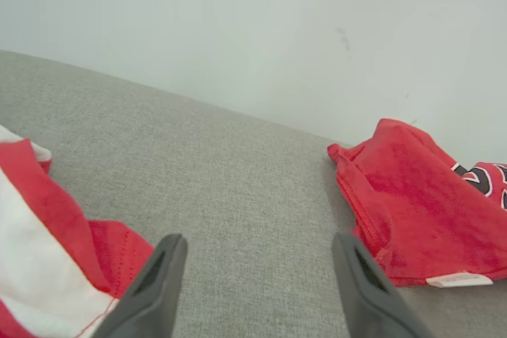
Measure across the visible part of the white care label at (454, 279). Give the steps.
Physical size ≈ 3.7 cm
Opposite edges: (426, 281), (488, 277)
Apparent size = √((488 - 426)² + (281 - 277)²) = 62 px
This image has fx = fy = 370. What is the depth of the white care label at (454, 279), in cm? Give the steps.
Depth = focal length × physical size / apparent size = 370 × 3.7 / 62 = 22.1 cm
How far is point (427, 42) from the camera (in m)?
0.505
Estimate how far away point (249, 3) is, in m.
0.478
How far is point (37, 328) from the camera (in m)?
0.120
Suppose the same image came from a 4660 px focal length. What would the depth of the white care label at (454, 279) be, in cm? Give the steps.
Depth = focal length × physical size / apparent size = 4660 × 3.7 / 62 = 278.1 cm
